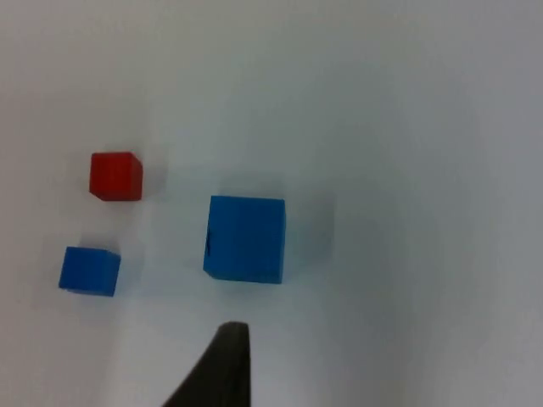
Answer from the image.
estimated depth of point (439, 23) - 43 cm
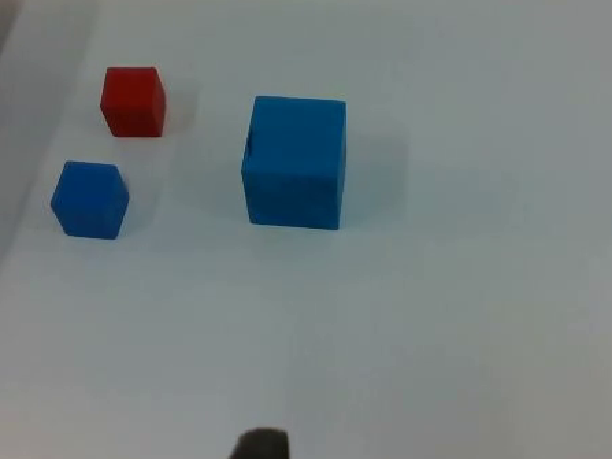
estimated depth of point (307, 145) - 42 cm
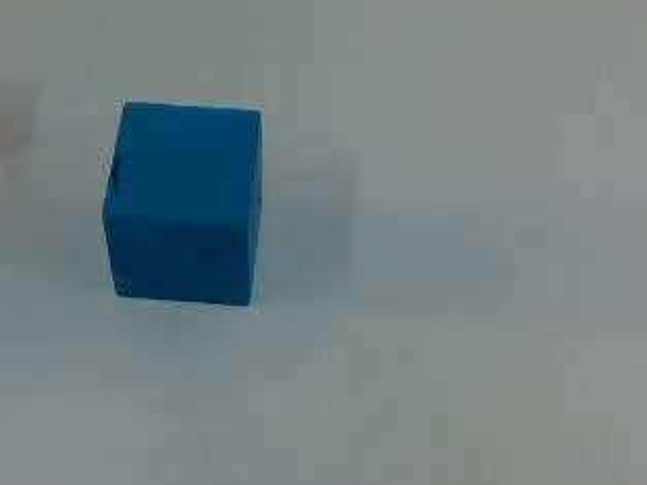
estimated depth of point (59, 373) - 43 cm
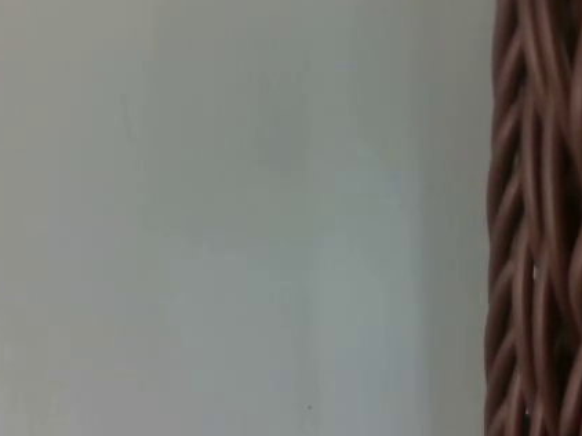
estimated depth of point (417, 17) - 21 cm
